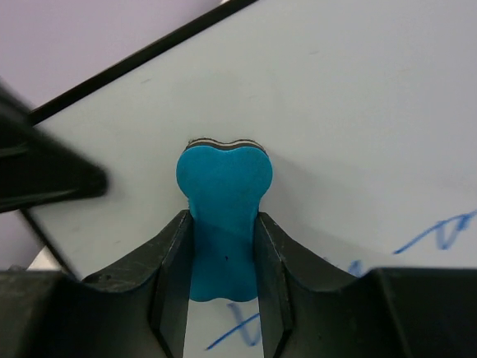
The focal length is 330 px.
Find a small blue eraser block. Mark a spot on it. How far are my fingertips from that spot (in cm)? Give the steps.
Where the fingertips would meet: pixel (218, 214), depth ≈ 14.9 cm
Small blue eraser block: pixel (224, 183), depth ≈ 13.1 cm
Forward = object depth - fingertip depth = 13.1 - 14.9 = -1.8 cm
Right of the fingertips ≈ 0.3 cm
Down from the fingertips ≈ -1.5 cm
Total distance = √(forward² + right² + down²) = √((-1.8)² + 0.3² + (-1.5)²) = 2.4 cm
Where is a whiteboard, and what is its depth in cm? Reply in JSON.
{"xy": [356, 77], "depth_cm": 14.0}
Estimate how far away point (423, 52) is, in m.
0.140
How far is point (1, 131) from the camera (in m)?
0.134
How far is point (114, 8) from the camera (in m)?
0.623
